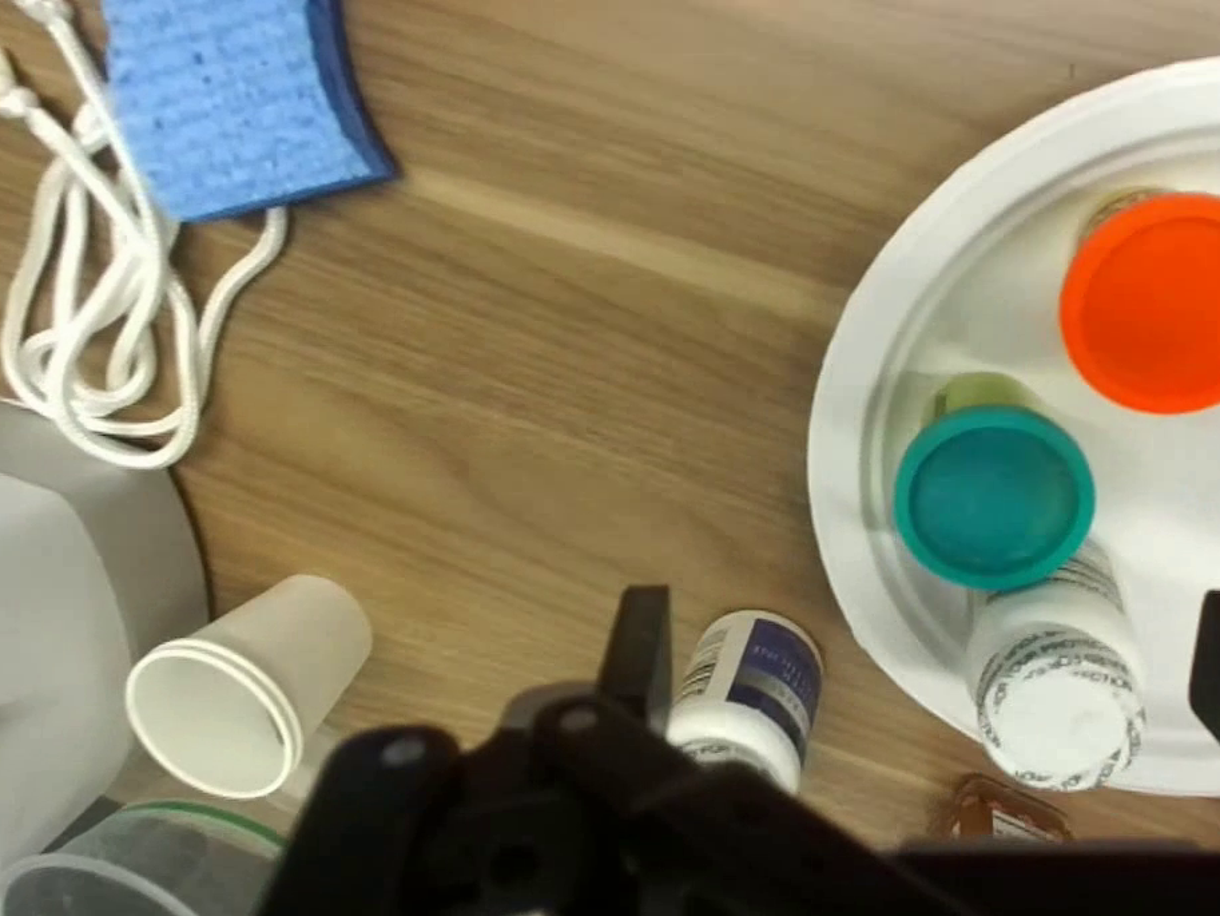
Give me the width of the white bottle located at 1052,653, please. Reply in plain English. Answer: That'd be about 0.043 metres.
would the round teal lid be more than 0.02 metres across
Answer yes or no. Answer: Yes.
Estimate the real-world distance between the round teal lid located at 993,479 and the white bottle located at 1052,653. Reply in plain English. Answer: Looks like 0.046 metres.
